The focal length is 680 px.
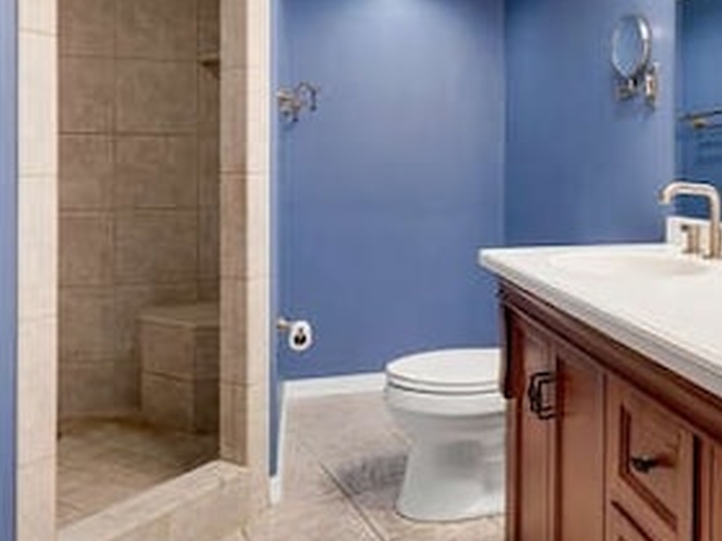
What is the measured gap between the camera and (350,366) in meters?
3.54

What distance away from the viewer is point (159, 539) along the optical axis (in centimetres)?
213

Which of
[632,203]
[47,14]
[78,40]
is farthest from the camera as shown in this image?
[78,40]

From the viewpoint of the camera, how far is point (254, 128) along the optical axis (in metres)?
2.21

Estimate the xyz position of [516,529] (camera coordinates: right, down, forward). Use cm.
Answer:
(39, 62, 170)

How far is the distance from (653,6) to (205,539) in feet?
6.64

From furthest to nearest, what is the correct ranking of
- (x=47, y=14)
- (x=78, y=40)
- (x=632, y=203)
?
(x=78, y=40) > (x=632, y=203) > (x=47, y=14)

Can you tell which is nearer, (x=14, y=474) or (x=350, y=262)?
(x=14, y=474)

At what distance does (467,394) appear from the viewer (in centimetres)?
204

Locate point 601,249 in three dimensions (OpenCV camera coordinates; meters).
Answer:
(0.67, -0.05, 1.79)

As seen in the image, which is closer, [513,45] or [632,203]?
[632,203]

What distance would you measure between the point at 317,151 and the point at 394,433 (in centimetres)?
135

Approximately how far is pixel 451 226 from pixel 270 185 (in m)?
1.40

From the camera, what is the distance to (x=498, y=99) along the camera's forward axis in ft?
11.2

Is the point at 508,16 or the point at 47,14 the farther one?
the point at 508,16

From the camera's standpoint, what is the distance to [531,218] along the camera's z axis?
3.09 meters

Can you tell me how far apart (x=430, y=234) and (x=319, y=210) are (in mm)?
560

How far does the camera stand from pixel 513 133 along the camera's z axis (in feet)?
10.9

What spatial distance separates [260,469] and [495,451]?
2.41 feet

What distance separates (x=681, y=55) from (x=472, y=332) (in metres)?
2.10

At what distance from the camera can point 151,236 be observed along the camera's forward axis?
3311mm

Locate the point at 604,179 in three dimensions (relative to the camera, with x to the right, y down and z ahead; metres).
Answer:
(0.87, -0.32, 2.28)

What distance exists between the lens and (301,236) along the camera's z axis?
3434mm
